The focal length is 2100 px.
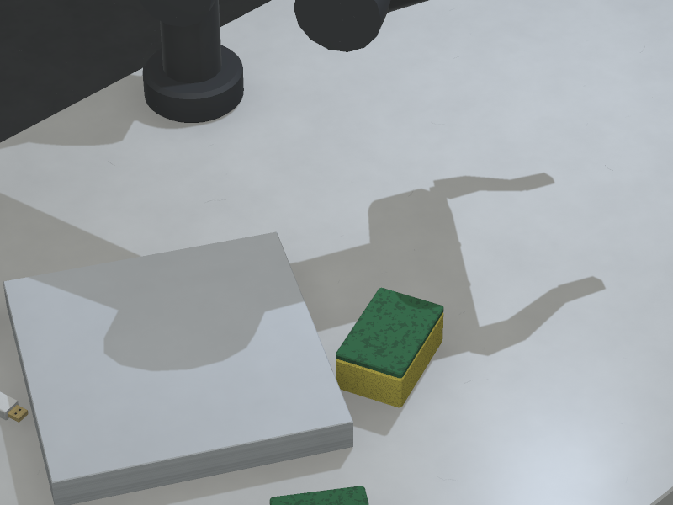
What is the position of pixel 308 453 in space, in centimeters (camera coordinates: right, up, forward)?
(-2.2, -16.0, 167.3)

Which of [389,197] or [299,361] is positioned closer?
[299,361]

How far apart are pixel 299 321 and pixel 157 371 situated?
129 millimetres

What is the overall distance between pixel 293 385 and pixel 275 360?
0.033 metres

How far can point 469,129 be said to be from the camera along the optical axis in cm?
200.3

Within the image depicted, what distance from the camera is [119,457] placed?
163.6 cm

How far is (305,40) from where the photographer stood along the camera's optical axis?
6.943 feet

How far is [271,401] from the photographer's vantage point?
5.518 ft

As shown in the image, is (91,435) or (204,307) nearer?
(91,435)

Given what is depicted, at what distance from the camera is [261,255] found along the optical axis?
1.819 m

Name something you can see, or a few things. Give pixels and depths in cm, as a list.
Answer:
- USB stick [11,408]: 170.8 cm
- sponge [389,347]: 171.4 cm

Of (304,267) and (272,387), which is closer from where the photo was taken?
(272,387)

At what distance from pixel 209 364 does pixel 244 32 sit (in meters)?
0.519

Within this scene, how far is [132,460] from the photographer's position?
1633 mm

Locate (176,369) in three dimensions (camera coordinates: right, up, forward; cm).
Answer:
(-13.0, -9.5, 171.1)

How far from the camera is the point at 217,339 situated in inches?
68.42

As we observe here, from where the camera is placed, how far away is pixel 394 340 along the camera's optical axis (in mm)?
1720

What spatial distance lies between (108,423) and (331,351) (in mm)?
212
